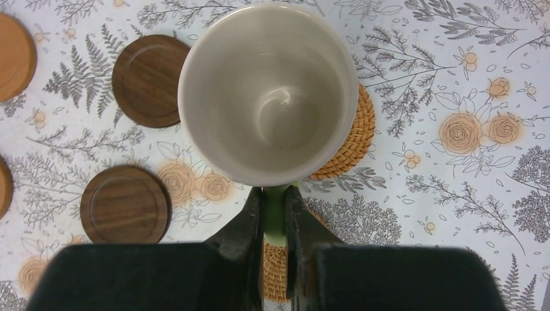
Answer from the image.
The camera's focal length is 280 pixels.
the point at x=351, y=122 camera depth: 11.7 cm
the point at x=139, y=158 distance to camera: 27.7 cm
camera range to the point at x=458, y=105: 26.4 cm
the point at x=534, y=225 z distance from camera: 26.3 cm
the point at x=296, y=179 vs the point at x=384, y=232 farther: the point at x=384, y=232
measured depth of the point at x=305, y=203: 27.1 cm
point-to-point distance the point at x=305, y=203–the point at x=139, y=158: 16.9 cm
